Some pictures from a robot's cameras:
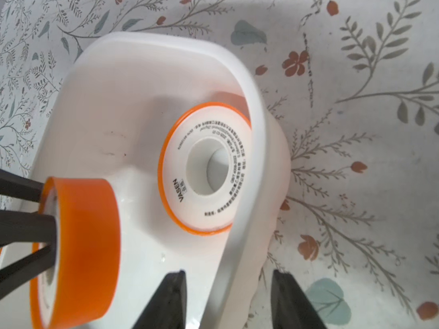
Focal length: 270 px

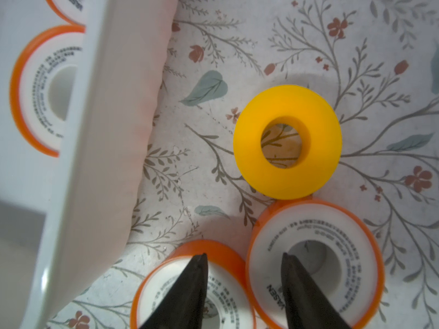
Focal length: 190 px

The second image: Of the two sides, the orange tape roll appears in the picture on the right.
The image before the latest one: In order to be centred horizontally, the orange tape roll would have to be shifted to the right.
